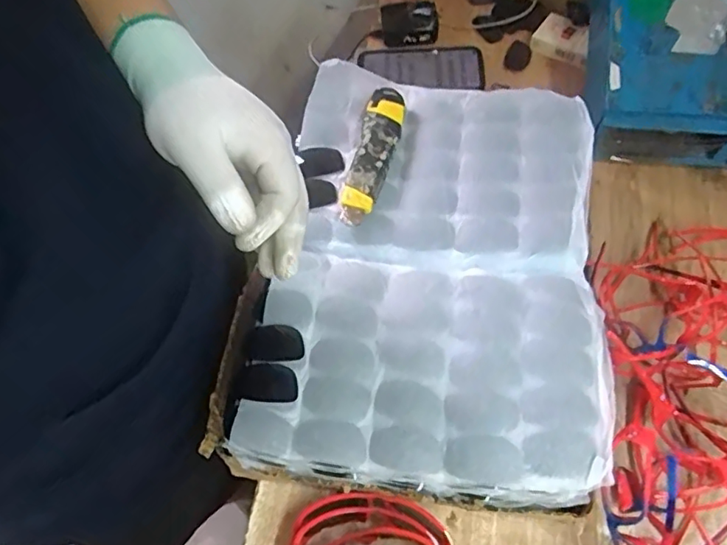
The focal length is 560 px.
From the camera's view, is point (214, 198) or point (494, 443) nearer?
point (214, 198)

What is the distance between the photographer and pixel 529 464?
405 millimetres

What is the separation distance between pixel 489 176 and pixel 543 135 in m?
0.064

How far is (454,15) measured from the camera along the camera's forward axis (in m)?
0.787

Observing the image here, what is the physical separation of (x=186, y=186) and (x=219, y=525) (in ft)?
3.580

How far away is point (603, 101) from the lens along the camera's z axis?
594 mm

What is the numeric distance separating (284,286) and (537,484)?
256 millimetres

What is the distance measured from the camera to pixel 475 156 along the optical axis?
21.44 inches

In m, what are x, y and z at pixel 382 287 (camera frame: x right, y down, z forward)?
(0.016, 0.013, 0.485)

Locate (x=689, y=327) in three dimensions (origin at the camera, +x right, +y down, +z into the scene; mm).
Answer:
(320, 54, 555)

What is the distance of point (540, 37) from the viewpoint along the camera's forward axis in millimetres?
729

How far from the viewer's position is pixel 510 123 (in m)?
0.548

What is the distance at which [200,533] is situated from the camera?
1.228 m

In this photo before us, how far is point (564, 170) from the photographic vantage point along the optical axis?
1.690 feet

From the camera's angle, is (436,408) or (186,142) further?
(436,408)

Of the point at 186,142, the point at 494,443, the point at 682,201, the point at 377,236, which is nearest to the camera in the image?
the point at 186,142

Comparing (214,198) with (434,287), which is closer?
(214,198)

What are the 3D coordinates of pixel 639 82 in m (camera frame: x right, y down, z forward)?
(0.286, -0.197, 0.585)

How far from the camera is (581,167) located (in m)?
0.515

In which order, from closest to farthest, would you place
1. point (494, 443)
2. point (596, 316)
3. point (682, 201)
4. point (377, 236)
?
point (494, 443) < point (596, 316) < point (377, 236) < point (682, 201)

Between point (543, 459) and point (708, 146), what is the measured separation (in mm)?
413

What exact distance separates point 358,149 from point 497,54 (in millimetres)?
331

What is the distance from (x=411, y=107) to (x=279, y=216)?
0.294 metres
